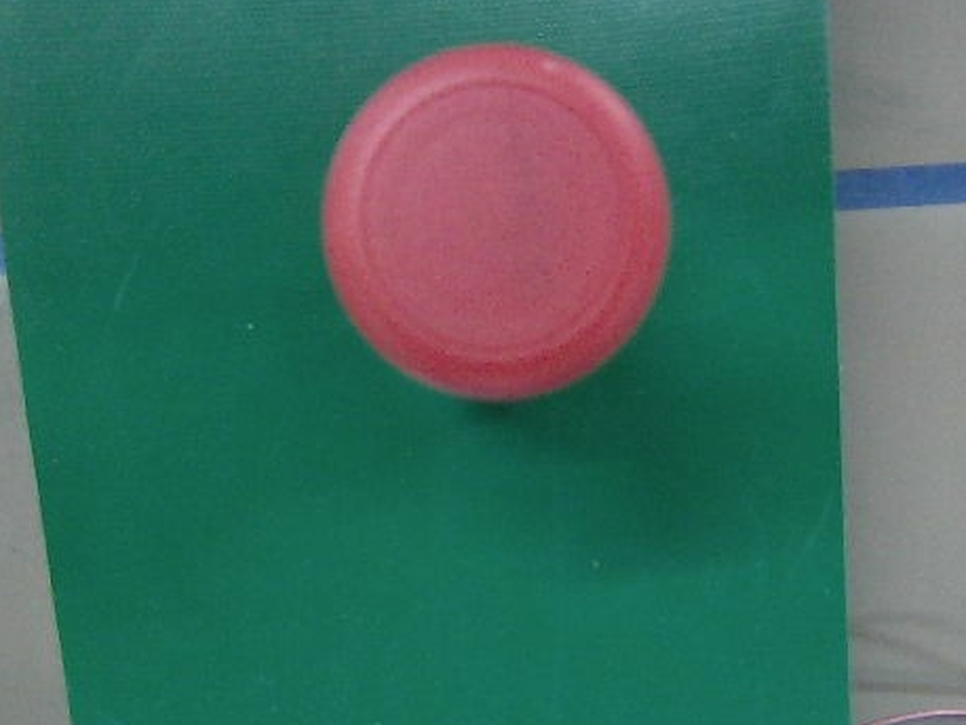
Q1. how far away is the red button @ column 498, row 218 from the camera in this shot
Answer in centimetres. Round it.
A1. 13 cm

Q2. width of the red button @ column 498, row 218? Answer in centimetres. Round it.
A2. 5 cm

